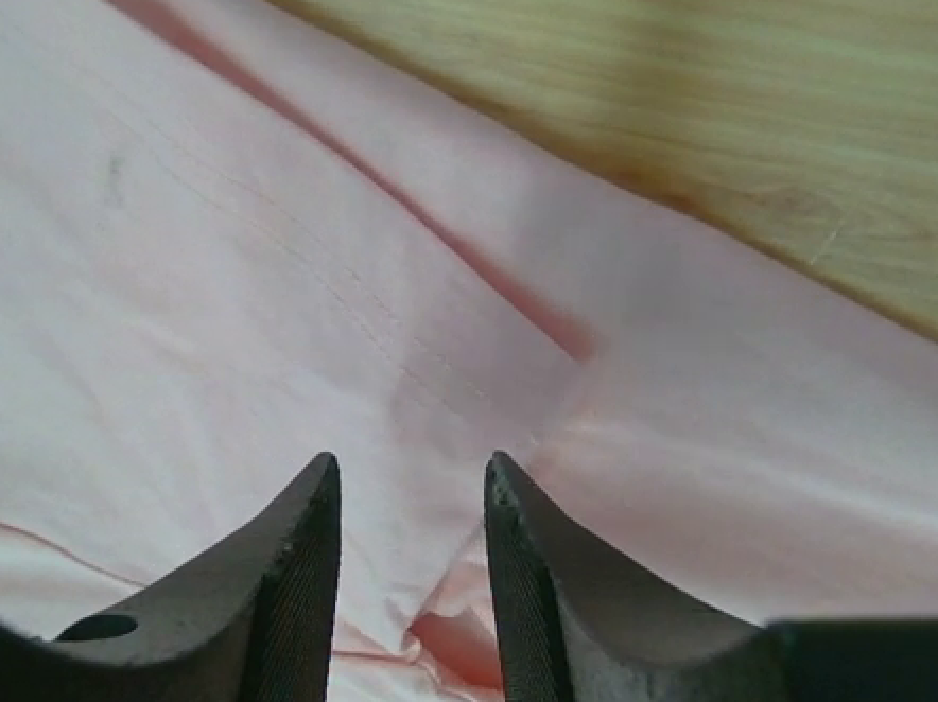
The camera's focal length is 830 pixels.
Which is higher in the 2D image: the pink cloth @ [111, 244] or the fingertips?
The pink cloth @ [111, 244] is higher in the 2D image.
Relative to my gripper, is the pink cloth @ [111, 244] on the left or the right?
Left, I think.
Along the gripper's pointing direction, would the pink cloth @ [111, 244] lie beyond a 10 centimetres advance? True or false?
False.
